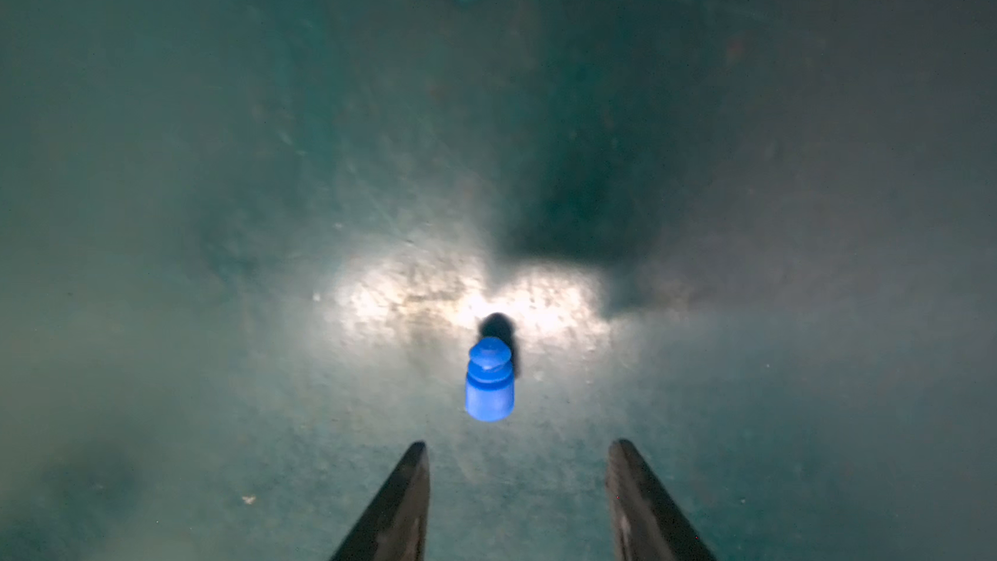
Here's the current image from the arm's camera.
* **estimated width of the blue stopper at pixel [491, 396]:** 0.015 m
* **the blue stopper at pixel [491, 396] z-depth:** 0.123 m
